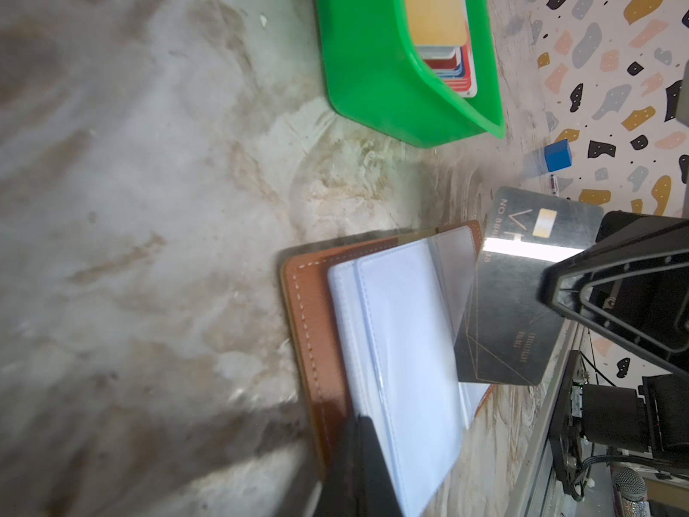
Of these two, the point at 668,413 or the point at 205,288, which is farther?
the point at 668,413

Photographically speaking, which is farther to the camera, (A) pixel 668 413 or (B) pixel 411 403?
(A) pixel 668 413

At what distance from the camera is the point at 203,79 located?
84 millimetres

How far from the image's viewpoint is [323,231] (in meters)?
0.106

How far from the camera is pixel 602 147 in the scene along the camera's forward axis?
1.725 ft

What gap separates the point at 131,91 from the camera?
0.234ft

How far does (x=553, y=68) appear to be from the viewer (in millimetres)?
554

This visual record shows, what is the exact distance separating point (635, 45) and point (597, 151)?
15.8 cm

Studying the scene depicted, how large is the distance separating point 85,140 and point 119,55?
0.071 feet

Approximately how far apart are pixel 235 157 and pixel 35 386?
64 mm

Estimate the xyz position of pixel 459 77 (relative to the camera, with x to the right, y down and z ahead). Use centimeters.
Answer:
(5.4, -7.9, 13.6)

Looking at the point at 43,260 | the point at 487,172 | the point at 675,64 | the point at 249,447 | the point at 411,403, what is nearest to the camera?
the point at 43,260

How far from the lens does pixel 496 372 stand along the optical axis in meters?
0.137

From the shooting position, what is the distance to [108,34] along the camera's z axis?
2.75 inches

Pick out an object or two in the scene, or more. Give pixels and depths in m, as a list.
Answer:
- dark card (516, 313): 0.130 m

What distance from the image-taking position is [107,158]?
0.066m

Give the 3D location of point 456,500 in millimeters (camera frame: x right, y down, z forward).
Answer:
(59, 119, 145)

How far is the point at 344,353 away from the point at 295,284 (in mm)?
27
